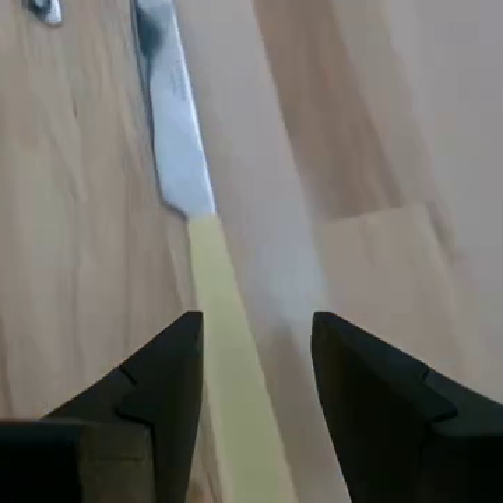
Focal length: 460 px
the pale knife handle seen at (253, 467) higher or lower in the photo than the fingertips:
lower
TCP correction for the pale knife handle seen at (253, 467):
0.0 inches left / 1.8 inches down
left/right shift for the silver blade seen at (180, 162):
0.9 inches left
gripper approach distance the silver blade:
2.0 inches
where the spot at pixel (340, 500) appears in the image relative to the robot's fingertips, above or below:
below
